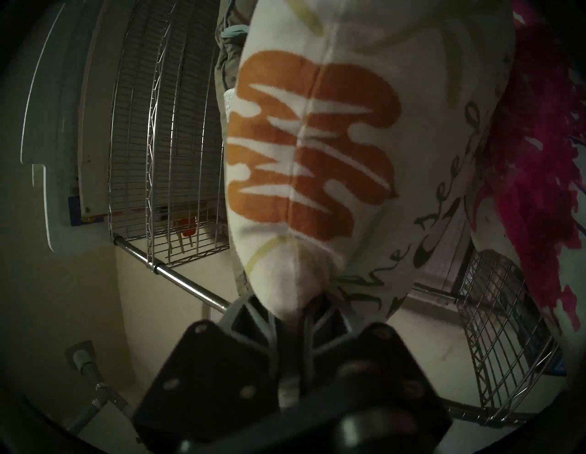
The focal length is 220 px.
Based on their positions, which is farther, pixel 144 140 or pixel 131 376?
pixel 131 376

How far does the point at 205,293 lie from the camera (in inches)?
17.47

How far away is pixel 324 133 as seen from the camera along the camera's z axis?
7.9 cm

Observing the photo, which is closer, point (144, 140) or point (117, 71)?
point (117, 71)

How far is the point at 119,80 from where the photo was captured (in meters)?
0.51

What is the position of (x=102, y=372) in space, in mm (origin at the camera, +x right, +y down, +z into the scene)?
(-1860, 1453, 1722)

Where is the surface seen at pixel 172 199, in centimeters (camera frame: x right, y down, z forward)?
(-43.4, -9.6, 78.1)

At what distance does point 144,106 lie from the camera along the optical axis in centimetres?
60.2

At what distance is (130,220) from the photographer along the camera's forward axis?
66.9cm

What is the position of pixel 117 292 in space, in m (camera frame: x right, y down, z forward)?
(-1.561, 0.598, 1.789)

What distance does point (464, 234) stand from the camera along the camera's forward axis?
69.9 centimetres

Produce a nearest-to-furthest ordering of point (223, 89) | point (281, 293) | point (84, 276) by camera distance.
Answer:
point (281, 293) < point (223, 89) < point (84, 276)

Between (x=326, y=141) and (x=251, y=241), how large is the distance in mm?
49

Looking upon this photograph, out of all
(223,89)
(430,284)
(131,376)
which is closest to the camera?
(223,89)

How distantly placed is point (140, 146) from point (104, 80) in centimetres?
21.8

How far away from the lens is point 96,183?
55.3 cm

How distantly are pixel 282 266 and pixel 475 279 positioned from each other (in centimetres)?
76.1

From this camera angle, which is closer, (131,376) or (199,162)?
(199,162)

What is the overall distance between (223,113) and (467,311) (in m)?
0.77

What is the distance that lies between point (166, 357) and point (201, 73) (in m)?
1.92

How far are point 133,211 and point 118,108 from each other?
317mm

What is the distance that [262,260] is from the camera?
3.54 inches

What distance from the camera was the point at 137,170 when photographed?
644mm
